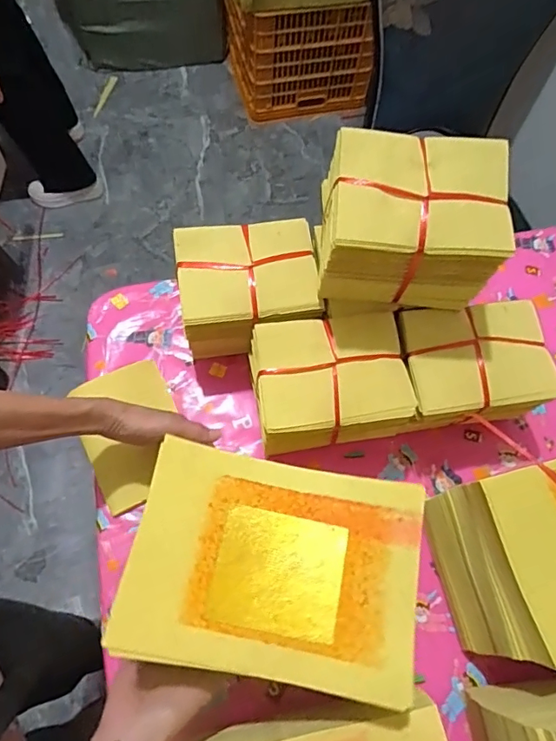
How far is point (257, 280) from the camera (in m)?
0.557
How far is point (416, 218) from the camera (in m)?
0.449
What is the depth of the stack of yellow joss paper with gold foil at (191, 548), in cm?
40.2
